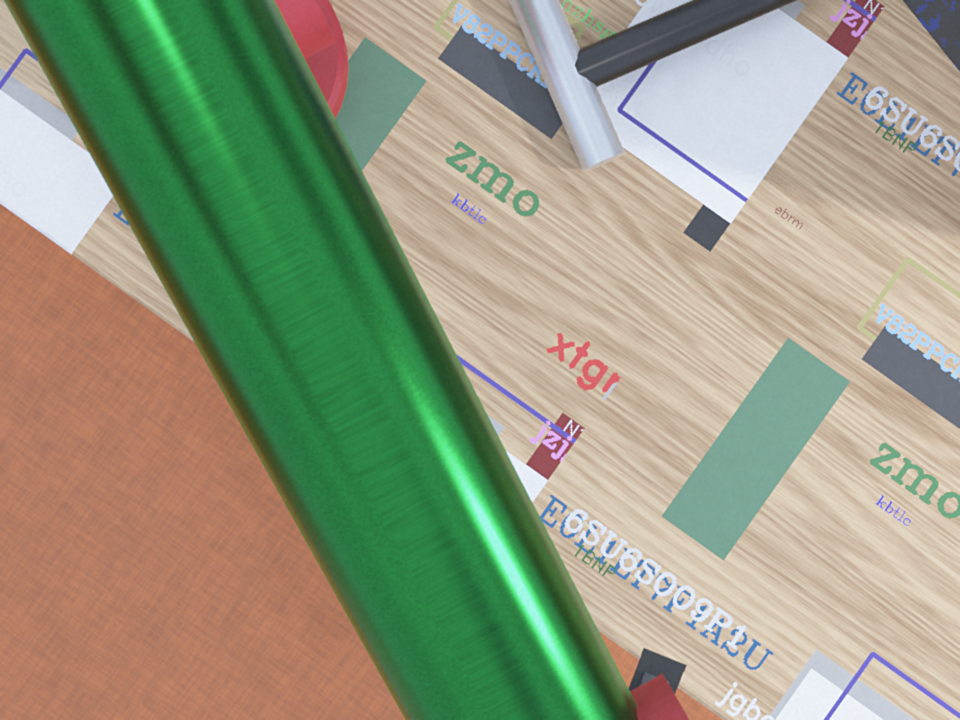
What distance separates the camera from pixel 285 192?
1.937 ft

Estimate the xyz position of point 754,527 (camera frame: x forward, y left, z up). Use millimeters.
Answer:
(1109, -163, -100)

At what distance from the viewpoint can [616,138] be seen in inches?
43.04

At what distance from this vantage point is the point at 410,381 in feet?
2.017

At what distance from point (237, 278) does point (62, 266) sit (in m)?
1.416

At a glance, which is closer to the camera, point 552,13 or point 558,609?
point 558,609

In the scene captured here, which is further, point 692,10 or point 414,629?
point 692,10

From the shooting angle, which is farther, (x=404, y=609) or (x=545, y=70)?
(x=545, y=70)

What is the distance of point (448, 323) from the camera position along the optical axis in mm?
1112

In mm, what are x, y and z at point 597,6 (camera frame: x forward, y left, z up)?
(1117, -70, 212)

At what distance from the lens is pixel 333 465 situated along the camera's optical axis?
61.5 cm

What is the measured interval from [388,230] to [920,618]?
1.951 ft

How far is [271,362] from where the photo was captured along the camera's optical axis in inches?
23.79

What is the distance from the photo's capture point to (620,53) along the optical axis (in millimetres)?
1090

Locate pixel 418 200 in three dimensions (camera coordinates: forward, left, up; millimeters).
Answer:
(1114, 37, 95)

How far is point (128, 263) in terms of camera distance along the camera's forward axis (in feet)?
3.652

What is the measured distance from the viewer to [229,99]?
1.903ft

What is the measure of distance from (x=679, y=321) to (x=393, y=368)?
52.2 centimetres

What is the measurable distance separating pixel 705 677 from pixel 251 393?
56.3 centimetres

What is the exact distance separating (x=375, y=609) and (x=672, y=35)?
55.1cm

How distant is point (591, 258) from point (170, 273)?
1.752 ft
